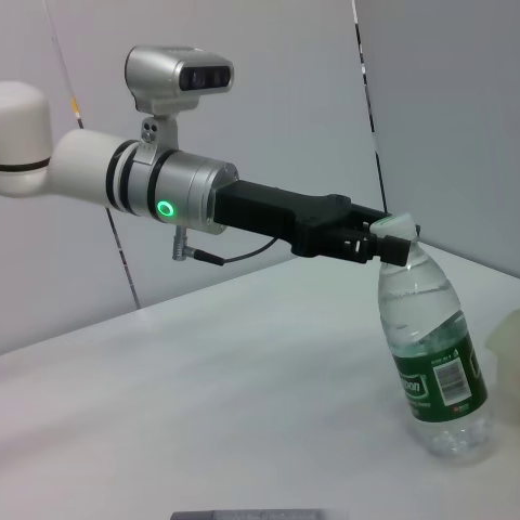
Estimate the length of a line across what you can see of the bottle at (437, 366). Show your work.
Real size ≈ 19.6 cm
Edges: (390, 217), (467, 461)
Apparent size = √((467 - 390)² + (461 - 217)²) = 256 px
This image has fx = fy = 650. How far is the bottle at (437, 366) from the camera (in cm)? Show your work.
Depth = focal length · real size / apparent size = 650 · 19.6 / 256 = 49.8 cm
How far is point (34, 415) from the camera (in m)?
0.678
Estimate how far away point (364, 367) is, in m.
0.654
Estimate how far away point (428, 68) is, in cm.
83.3
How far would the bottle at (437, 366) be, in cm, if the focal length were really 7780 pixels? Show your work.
Depth = focal length · real size / apparent size = 7780 · 19.6 / 256 = 595.7 cm
